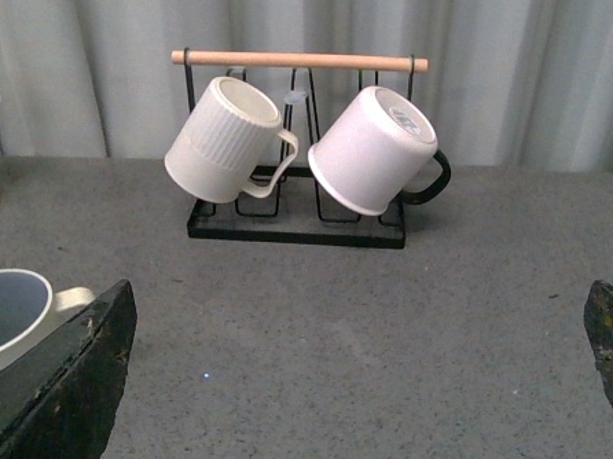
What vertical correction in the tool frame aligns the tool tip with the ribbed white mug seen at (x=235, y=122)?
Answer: down by 13.5 cm
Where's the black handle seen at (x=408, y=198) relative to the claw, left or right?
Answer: right
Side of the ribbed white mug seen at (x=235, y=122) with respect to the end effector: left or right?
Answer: left
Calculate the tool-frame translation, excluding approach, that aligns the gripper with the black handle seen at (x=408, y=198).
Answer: right by 9.3 cm, then down by 22.3 cm
